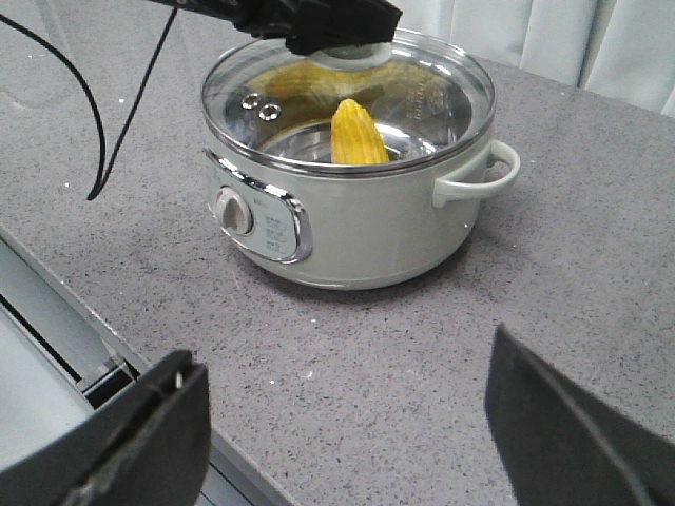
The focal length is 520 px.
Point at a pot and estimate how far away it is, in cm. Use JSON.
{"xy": [322, 224], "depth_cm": 36.9}
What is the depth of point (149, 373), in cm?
10.0
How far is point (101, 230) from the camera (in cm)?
50.8
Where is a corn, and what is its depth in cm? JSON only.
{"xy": [357, 142], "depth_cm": 44.8}
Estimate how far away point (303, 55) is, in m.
0.393
